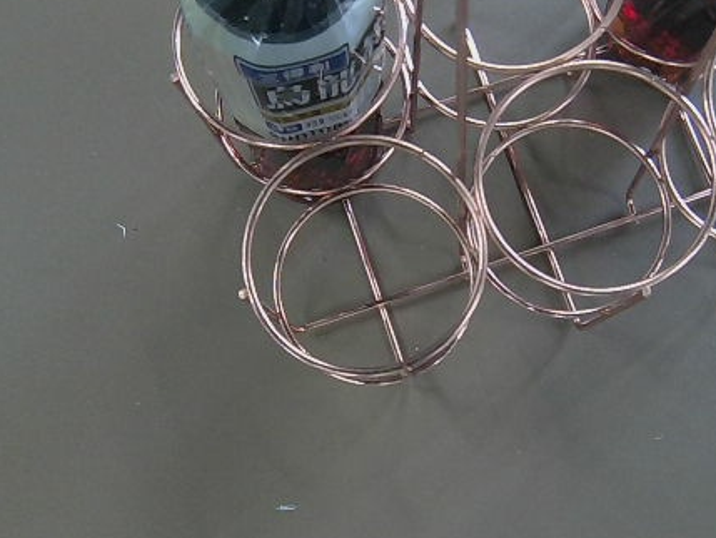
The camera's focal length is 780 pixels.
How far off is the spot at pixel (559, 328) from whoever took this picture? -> It's 37.6 cm away.
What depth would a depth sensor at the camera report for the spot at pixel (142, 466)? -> It's about 37.8 cm away.
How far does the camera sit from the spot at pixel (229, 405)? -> Looks like 38.1 cm.
